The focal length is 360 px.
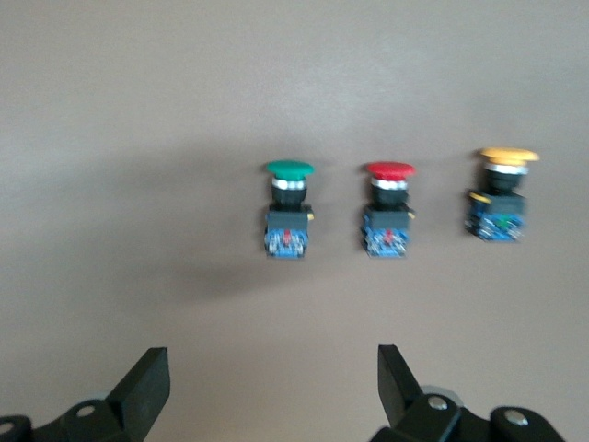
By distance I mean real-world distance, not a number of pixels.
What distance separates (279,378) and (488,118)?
12.24 inches

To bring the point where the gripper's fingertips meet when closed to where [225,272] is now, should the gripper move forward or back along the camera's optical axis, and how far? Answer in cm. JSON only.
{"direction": "forward", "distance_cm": 16.1}

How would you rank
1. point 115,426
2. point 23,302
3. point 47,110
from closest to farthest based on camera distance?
point 115,426 → point 47,110 → point 23,302

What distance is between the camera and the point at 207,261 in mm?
321

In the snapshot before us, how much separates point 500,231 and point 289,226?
18.0 cm

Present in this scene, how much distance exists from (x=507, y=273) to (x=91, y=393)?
42.5cm

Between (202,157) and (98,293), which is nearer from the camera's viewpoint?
(202,157)

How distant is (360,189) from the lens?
0.31 metres

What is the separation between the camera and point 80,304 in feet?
1.06

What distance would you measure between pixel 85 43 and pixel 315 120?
187 millimetres

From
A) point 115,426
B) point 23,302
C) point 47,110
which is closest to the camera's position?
point 115,426

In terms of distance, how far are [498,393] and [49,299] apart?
0.46m

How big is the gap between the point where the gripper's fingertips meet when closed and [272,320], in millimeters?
180

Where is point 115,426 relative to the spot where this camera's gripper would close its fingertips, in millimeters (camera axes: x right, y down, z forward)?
(-37, -5, -70)

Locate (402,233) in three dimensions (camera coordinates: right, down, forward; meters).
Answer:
(0.088, 0.009, 0.296)

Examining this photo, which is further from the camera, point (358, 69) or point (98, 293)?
point (98, 293)

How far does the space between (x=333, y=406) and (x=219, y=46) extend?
0.36 meters

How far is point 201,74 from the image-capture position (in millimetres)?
281

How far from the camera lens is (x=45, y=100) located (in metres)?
0.28

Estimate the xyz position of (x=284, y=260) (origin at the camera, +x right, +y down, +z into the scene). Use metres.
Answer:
(-0.011, 0.034, 0.326)

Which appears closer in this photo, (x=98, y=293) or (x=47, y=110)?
(x=47, y=110)

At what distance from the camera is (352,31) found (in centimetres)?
27.9

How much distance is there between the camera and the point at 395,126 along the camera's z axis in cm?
30.0

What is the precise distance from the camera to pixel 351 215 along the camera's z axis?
1.044 feet

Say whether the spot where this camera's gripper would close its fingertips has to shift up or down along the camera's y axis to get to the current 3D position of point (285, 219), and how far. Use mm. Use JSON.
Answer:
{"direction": "up", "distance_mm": 62}

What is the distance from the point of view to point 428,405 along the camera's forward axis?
103 mm

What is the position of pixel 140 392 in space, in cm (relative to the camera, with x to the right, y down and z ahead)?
(-5.4, 5.9, 12.2)
